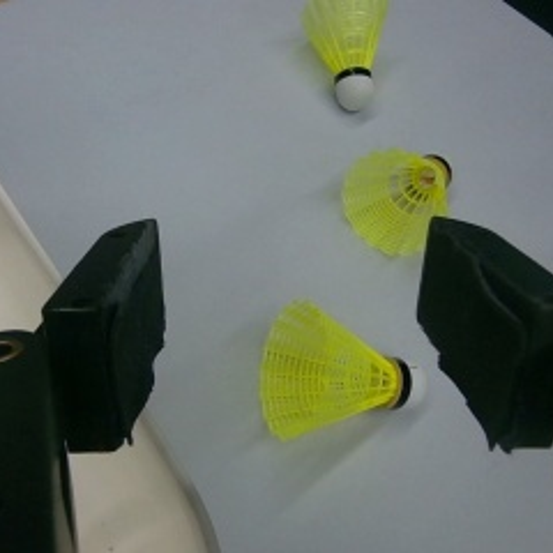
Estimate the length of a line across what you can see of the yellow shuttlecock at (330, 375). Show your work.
Real size: about 5.4 cm
Endpoints: (309, 302), (343, 417)
Apparent size = sqrt((343 - 309)^2 + (417 - 302)^2) = 120 px
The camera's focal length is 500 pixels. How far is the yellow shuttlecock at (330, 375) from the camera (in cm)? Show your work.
Distance = focal length * real size / apparent size = 500 * 5.4 / 120 = 22.5 cm
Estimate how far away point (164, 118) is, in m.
0.331
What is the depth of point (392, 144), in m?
0.358
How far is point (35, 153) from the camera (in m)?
0.300
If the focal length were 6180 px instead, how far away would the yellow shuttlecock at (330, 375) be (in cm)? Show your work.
Distance = focal length * real size / apparent size = 6180 * 5.4 / 120 = 278.1 cm
